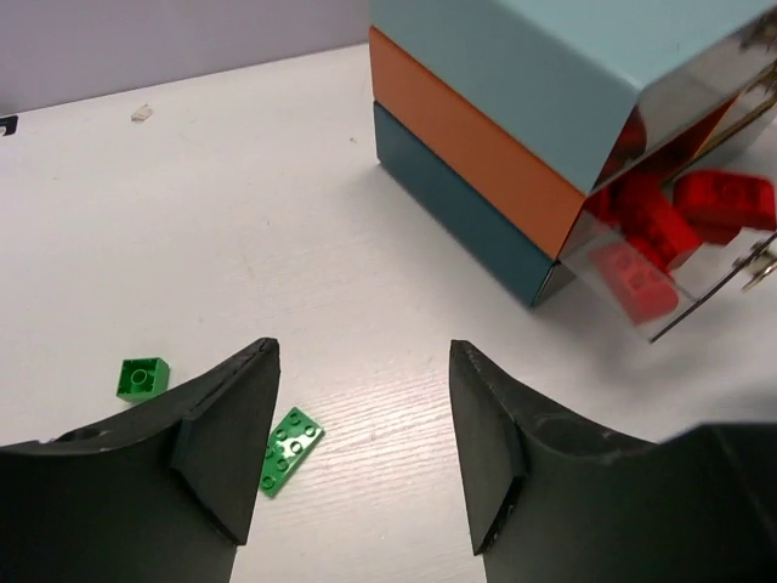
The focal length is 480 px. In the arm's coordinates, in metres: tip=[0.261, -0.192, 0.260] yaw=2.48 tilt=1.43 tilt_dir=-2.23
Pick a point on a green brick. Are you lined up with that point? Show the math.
Green brick: at (143, 378)
Where the gripper would land, going straight down: (374, 487)
Offset right in the image ≈ -0.197 m
Offset up in the image ≈ 0.084 m
Image right, in the arm's axes = (cos(yaw), sin(yaw)) = (cos(2.48), sin(2.48)) = (-0.789, 0.614)
Image up, in the arm's axes = (-sin(yaw), cos(yaw)) = (-0.614, -0.789)
Move = offset right · image right + offset up · image up = -0.197 · (-0.789, 0.614) + 0.084 · (-0.614, -0.789) = (0.104, -0.187) m
Goal = tip + move = (0.261, -0.192) + (0.104, -0.187) = (0.365, -0.379) m
Distance to move = √(0.104² + (-0.187)²) = 0.214 m
Lined up (within 0.02 m)? 0.214 ≥ 0.02, so no
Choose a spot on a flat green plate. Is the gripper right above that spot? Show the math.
Flat green plate: at (289, 451)
Where the gripper would land, going straight down: (374, 487)
Offset right in the image ≈ -0.067 m
Offset up in the image ≈ 0.025 m
Image right, in the arm's axes = (cos(yaw), sin(yaw)) = (cos(2.48), sin(2.48)) = (-0.789, 0.614)
Image up, in the arm's axes = (-sin(yaw), cos(yaw)) = (-0.614, -0.789)
Move = offset right · image right + offset up · image up = -0.067 · (-0.789, 0.614) + 0.025 · (-0.614, -0.789) = (0.038, -0.061) m
Goal = tip + move = (0.261, -0.192) + (0.038, -0.061) = (0.299, -0.253) m
Distance to move = √(0.038² + (-0.061)²) = 0.072 m
Lined up (within 0.02 m)? 0.072 ≥ 0.02, so no
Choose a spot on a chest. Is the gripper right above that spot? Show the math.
Chest: at (487, 134)
Where the gripper would land, going straight down: (374, 487)
Offset right in the image ≈ 0.079 m
Offset up in the image ≈ 0.206 m
Image right, in the arm's axes = (cos(yaw), sin(yaw)) = (cos(2.48), sin(2.48)) = (-0.789, 0.614)
Image up, in the arm's axes = (-sin(yaw), cos(yaw)) = (-0.614, -0.789)
Move = offset right · image right + offset up · image up = 0.079 · (-0.789, 0.614) + 0.206 · (-0.614, -0.789) = (-0.189, -0.114) m
Goal = tip + move = (0.261, -0.192) + (-0.189, -0.114) = (0.072, -0.306) m
Distance to move = √((-0.189)² + (-0.114)²) = 0.221 m
Lined up (within 0.02 m)? 0.221 ≥ 0.02, so no
